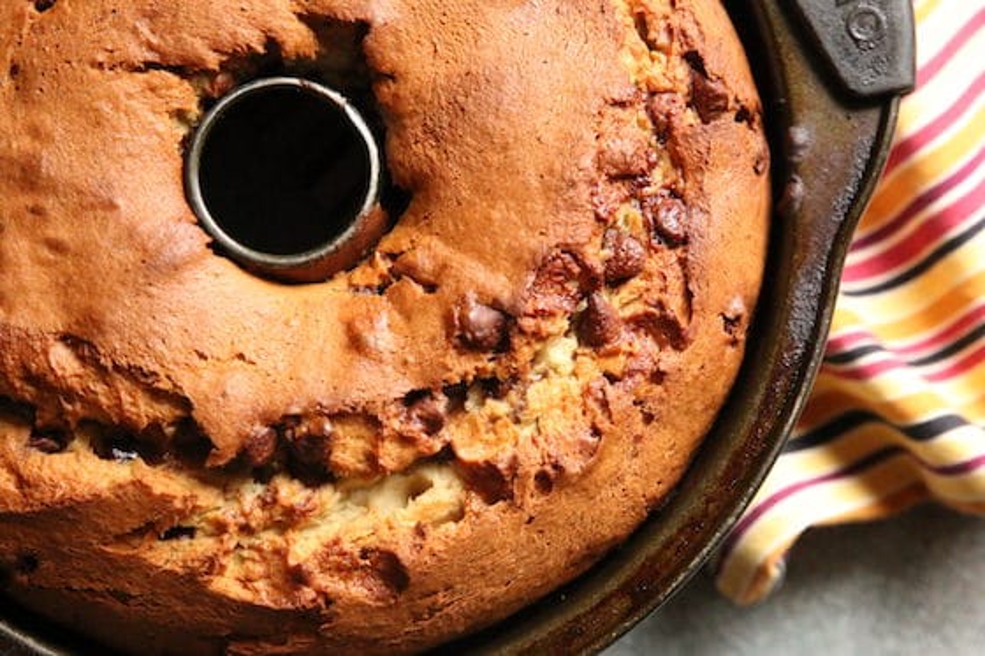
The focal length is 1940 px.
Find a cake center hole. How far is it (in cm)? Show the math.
Pixel: (282, 171)
Opposite edges: (201, 222), (363, 120)
Size in the image = sqrt((363 - 201)**2 + (222 - 120)**2) = 191 px
Actual size ~ 4.6 cm
Depth = focal length * actual size / size in the image = 1940 * 4.6 / 191 = 46.7 cm
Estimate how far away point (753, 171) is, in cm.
46.0
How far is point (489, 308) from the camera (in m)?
0.425
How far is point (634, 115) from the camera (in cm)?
44.0
